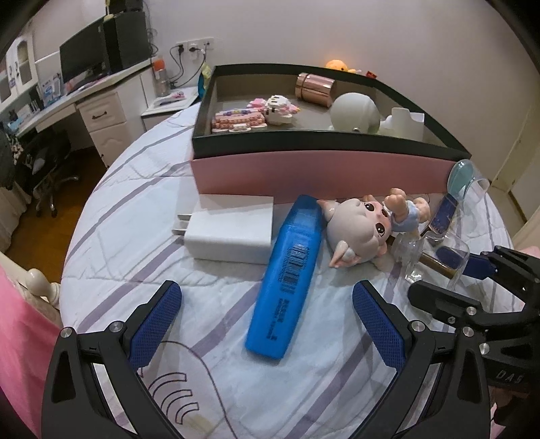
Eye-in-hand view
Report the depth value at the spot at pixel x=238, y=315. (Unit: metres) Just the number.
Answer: 0.103
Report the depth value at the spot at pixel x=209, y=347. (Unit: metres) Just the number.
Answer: 0.091
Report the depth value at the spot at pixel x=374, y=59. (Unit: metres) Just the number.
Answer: 0.909
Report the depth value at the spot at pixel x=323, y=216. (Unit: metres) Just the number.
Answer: 0.132
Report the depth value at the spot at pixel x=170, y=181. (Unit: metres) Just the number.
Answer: 0.163
